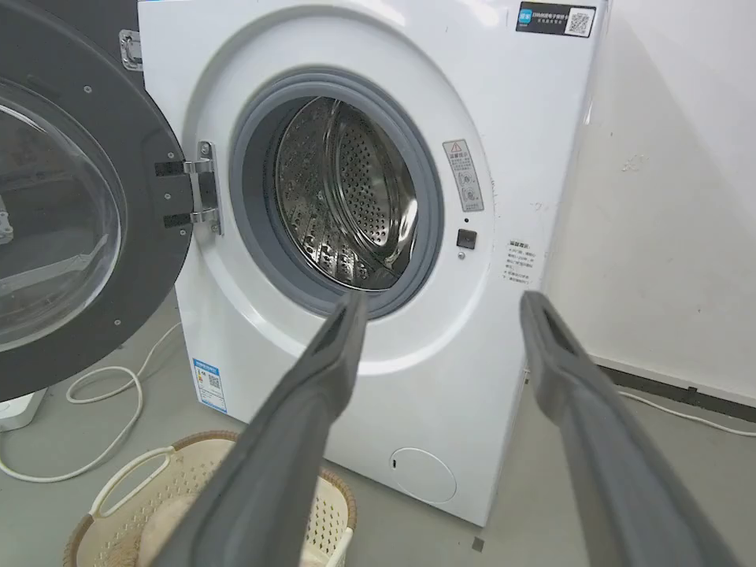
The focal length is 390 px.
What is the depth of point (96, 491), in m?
0.613
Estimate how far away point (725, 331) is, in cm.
86.7
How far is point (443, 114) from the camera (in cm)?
42.1
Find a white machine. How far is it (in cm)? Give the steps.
Pixel: (300, 69)
Edge pixels: (84, 130), (544, 264)
Span in pixels = sqrt((544 - 84)^2 + (264 - 130)^2) = 479 px
True span ≈ 55.7 cm
Depth = focal length * true span / span in pixels = 390 * 55.7 / 479 = 45.4 cm
